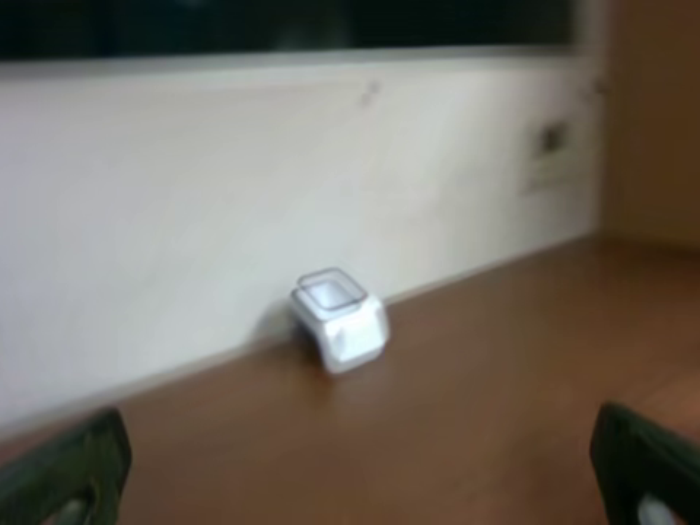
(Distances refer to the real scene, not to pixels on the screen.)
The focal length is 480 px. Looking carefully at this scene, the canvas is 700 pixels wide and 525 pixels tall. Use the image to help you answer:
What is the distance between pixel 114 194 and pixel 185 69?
6.88 inches

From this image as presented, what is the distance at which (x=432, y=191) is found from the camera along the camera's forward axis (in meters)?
0.807

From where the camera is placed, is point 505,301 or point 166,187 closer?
point 166,187

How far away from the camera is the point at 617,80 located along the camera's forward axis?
94.8 centimetres

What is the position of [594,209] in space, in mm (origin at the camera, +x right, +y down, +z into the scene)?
(554, -121, 1053)

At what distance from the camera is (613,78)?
0.956 meters

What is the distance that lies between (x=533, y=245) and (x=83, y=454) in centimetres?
98.9

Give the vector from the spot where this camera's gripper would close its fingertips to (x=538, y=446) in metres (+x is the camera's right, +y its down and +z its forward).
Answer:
(0.164, 0.128, 0.313)

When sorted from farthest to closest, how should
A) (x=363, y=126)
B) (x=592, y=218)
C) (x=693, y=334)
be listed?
(x=592, y=218) → (x=363, y=126) → (x=693, y=334)

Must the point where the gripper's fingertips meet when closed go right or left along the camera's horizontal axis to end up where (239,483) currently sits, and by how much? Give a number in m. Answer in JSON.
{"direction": "left", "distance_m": 0.097}

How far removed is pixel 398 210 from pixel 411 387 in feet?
1.116

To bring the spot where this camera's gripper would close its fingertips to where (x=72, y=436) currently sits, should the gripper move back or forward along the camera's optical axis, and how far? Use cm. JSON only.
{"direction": "back", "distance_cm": 1.7}

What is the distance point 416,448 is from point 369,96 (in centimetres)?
50.7

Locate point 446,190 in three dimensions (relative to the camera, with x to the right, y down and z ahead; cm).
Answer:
(17.0, -12.6, 82.4)

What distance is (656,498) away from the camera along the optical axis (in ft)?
0.238

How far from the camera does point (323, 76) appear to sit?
0.668m

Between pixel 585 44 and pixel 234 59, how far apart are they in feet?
2.481

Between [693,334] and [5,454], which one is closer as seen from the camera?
[5,454]

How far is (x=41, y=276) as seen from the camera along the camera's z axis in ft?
1.788

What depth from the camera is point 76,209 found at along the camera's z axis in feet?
1.803

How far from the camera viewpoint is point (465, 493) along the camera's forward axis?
1.208 feet

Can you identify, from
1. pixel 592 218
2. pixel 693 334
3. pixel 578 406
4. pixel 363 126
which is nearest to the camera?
pixel 578 406

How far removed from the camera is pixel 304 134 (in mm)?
671

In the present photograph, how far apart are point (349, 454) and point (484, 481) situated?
121 mm

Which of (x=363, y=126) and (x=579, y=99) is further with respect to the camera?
(x=579, y=99)

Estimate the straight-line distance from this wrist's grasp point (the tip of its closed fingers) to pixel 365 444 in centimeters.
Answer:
37.0

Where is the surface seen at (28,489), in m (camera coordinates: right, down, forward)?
(-0.045, 0.032, 0.068)
